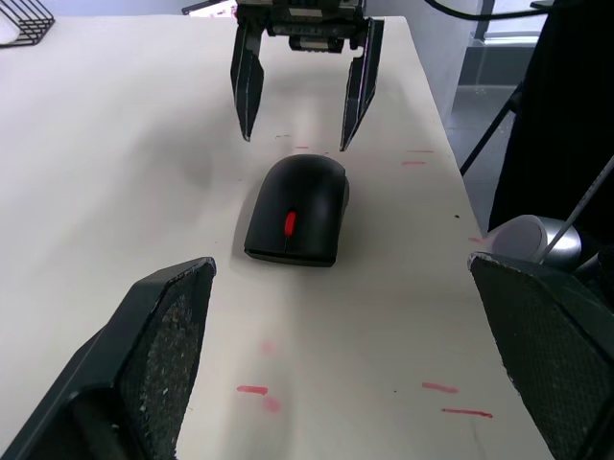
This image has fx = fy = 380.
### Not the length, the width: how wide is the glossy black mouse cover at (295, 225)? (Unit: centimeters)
approximately 5.8 cm

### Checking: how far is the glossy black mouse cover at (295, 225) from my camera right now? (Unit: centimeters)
approximately 23.4 cm

